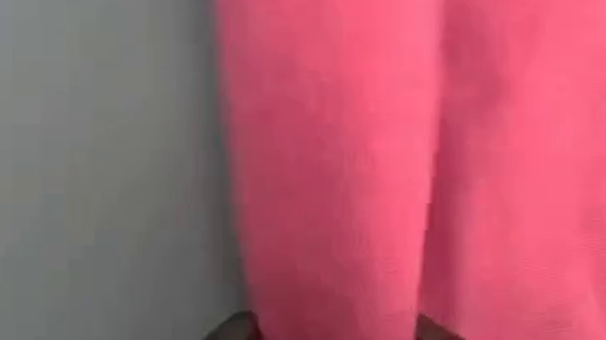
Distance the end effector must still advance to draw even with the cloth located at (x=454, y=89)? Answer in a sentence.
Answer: That'd be 30 mm.
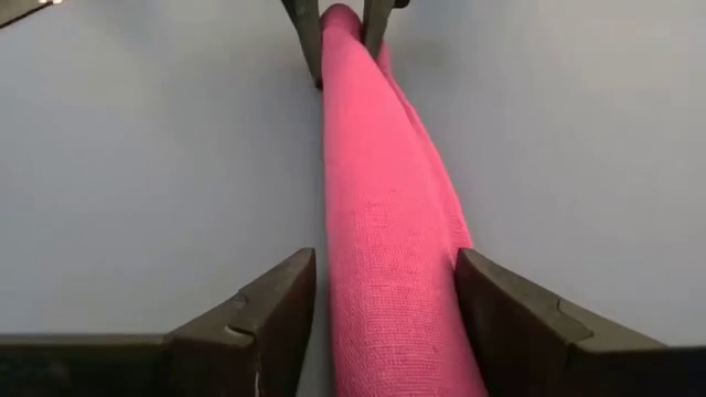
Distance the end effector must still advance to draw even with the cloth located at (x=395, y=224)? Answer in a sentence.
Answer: That'd be 7 mm.
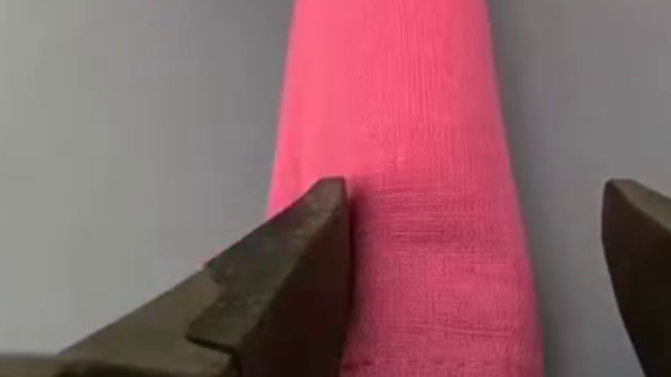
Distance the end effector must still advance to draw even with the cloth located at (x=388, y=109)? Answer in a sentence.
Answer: That'd be 18 mm.
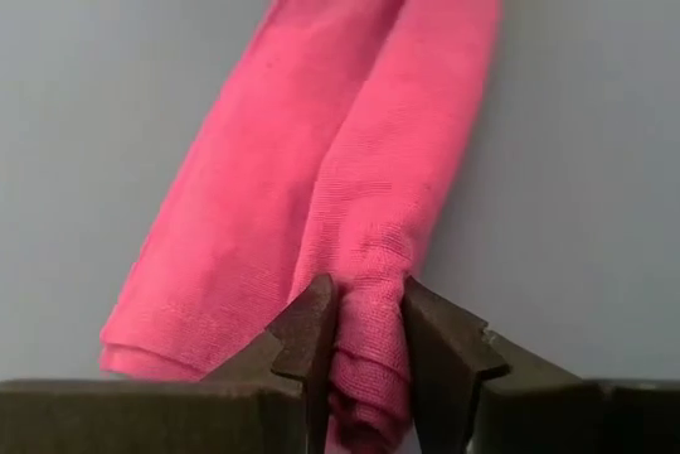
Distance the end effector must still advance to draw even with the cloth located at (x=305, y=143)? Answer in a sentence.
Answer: That'd be 50 mm.
